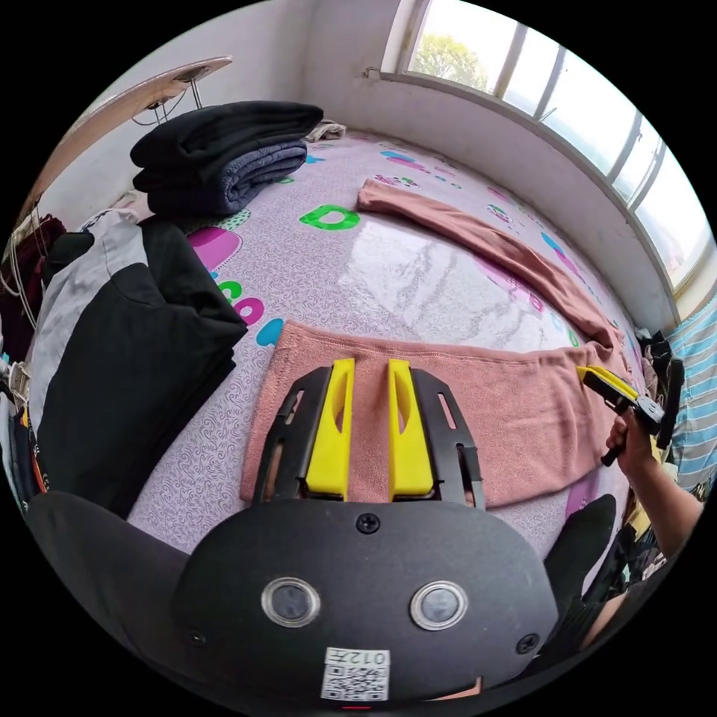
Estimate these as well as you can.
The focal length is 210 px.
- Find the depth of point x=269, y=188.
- 34.3 cm.
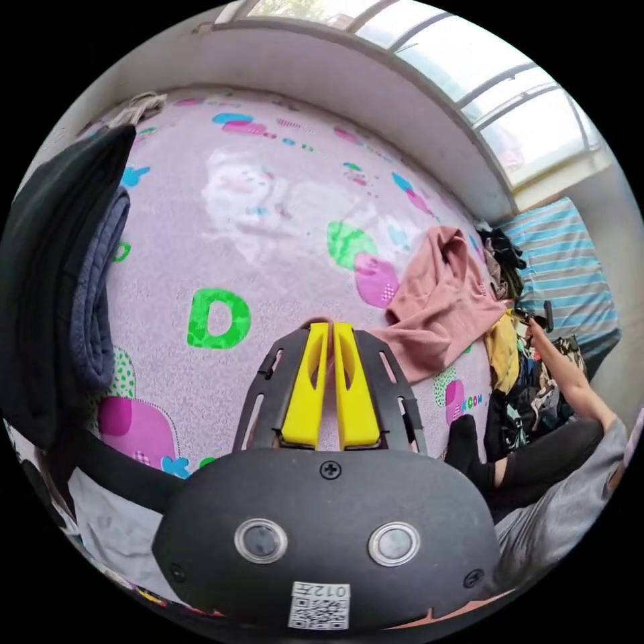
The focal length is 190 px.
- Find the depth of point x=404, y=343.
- 37.3 cm.
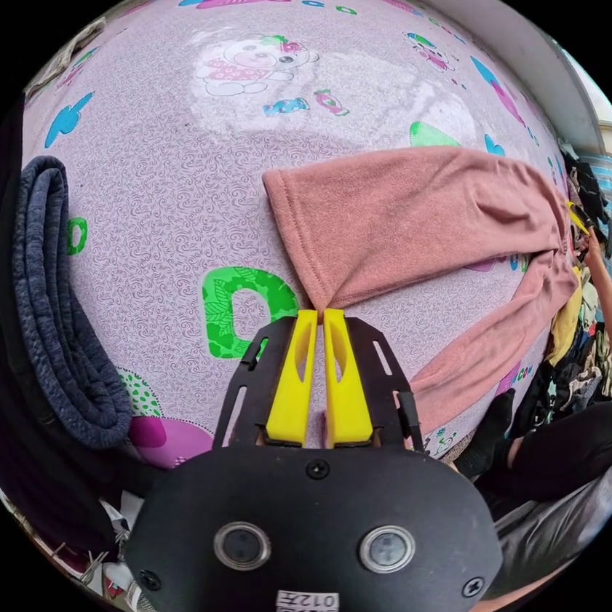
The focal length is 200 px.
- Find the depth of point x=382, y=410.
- 6.7 cm.
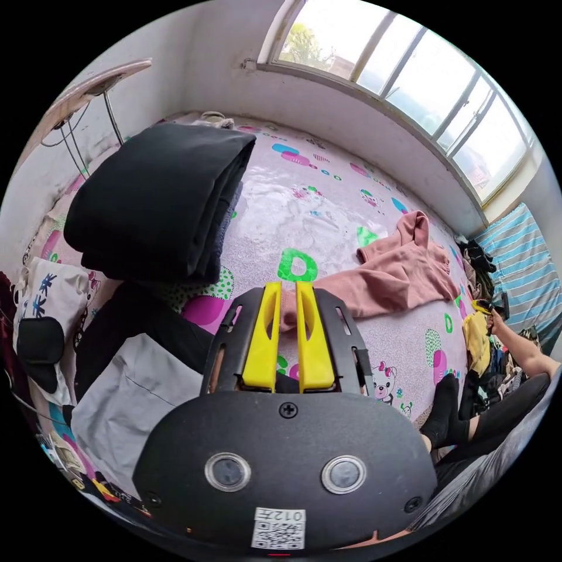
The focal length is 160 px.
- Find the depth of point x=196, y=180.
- 14.8 cm.
